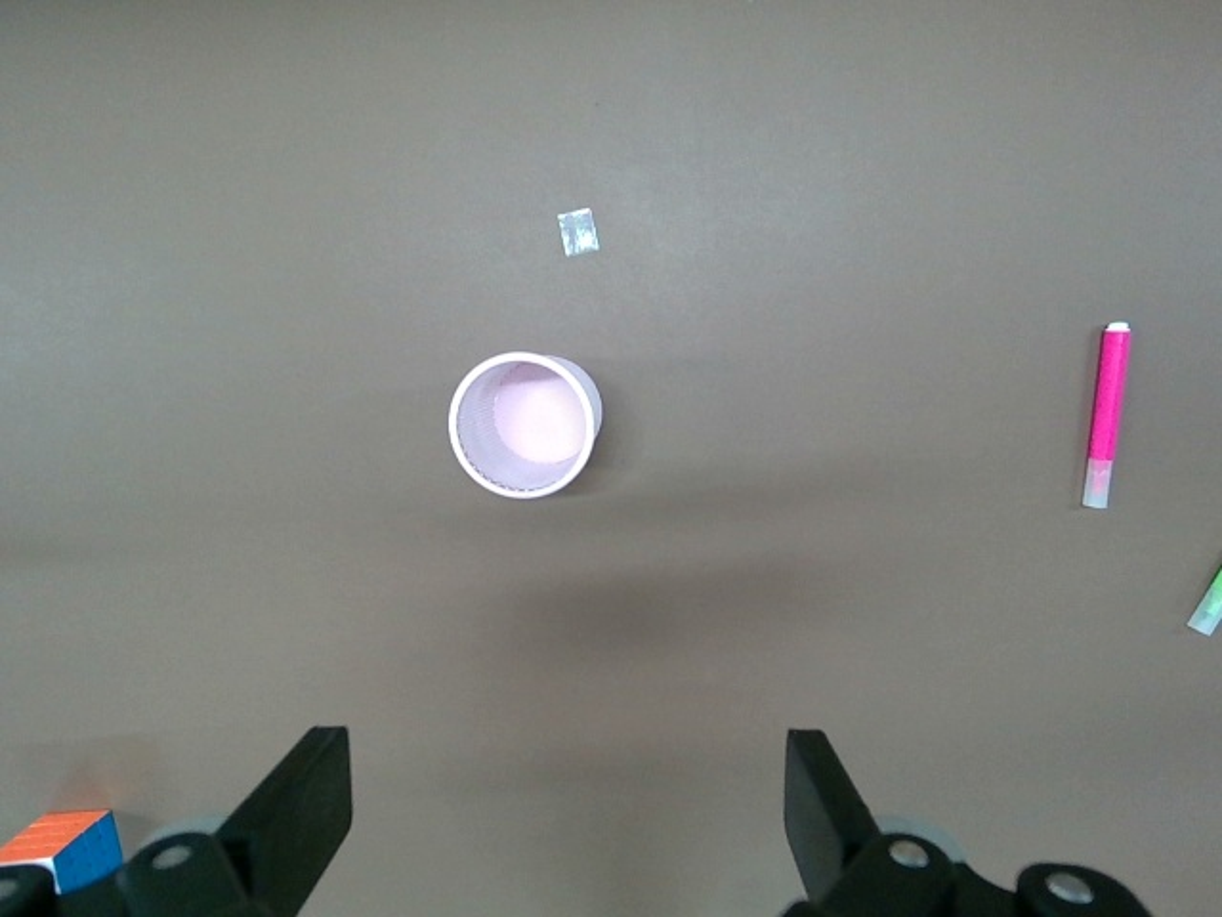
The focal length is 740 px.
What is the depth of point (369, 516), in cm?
56.8
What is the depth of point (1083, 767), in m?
0.576
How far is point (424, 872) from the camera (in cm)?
62.3
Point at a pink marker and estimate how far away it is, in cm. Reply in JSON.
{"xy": [1114, 354], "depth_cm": 51.1}
